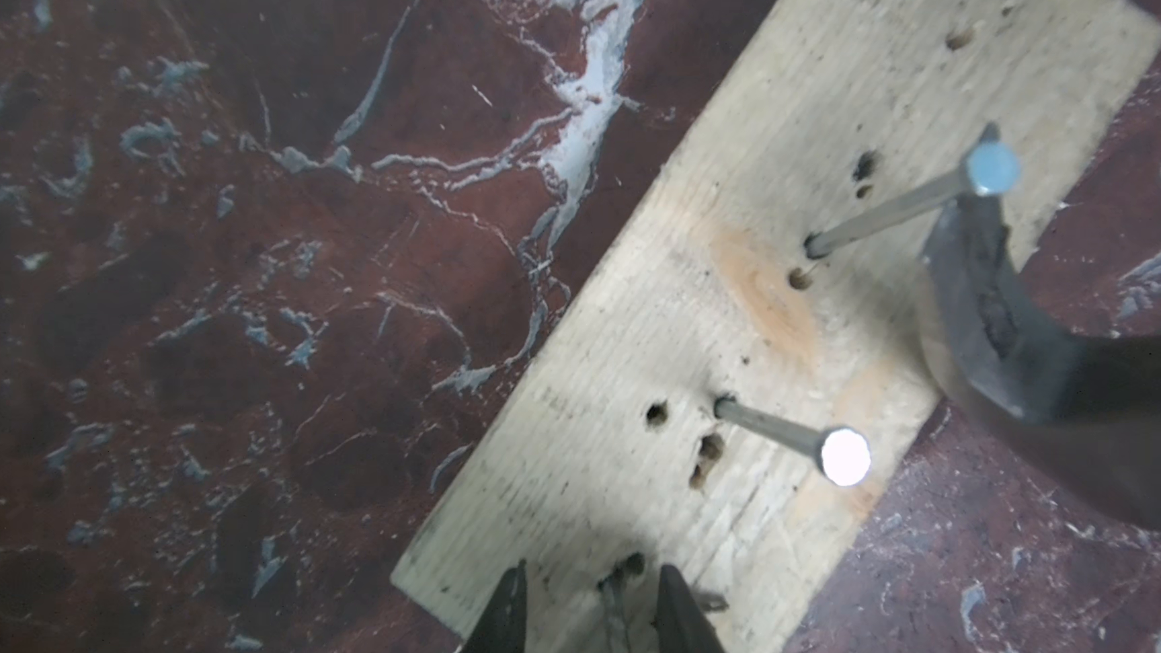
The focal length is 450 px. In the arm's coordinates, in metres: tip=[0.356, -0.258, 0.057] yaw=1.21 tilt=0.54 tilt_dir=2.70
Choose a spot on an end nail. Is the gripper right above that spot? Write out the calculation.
End nail: pixel (618, 631)
Where the gripper would land: (590, 576)
Gap right in the image: about 0.004 m
Gap up in the image: about -0.003 m
Image right, in the arm's axes = (cos(yaw), sin(yaw)) = (cos(1.21), sin(1.21)) = (0.353, 0.936)
Image up, in the arm's axes = (-sin(yaw), cos(yaw)) = (-0.936, 0.353)
Move = gap right * image right + gap up * image up = 0.004 * (0.353, 0.936) + (-0.003) * (-0.936, 0.353) = (0.004, 0.003) m
Target = tip + move = (0.356, -0.258) + (0.004, 0.003) = (0.360, -0.255) m
Distance to move = sqrt(0.004^2 + 0.003^2) = 0.005 m
Lined up (within 0.02 m)? 0.005 < 0.02, so yes
